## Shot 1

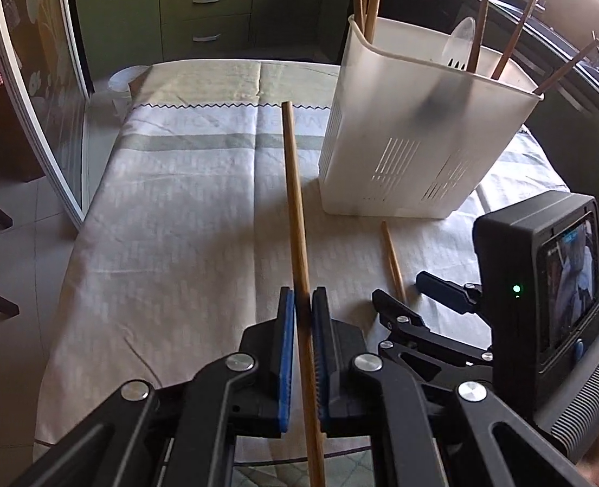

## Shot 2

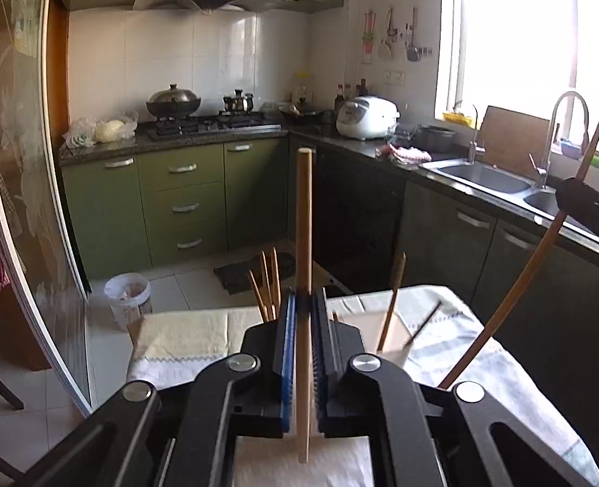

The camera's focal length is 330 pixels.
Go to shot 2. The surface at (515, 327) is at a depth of 35.0 inches.
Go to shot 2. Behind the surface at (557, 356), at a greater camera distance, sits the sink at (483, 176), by 18.1 inches.
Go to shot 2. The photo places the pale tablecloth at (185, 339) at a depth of 19.9 inches.
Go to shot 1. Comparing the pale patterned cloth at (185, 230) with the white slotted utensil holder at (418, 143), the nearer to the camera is the white slotted utensil holder.
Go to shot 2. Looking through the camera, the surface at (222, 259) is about 78.9 inches away.
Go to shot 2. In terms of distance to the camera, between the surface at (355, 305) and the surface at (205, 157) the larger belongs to the surface at (205, 157).
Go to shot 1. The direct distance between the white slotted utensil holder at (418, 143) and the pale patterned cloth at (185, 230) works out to 7.5 inches.
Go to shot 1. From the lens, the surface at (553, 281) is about 3.9 inches away.
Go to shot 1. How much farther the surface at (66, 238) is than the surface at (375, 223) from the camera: 26.7 inches.
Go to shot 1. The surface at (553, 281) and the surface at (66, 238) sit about 49.7 inches from each other.
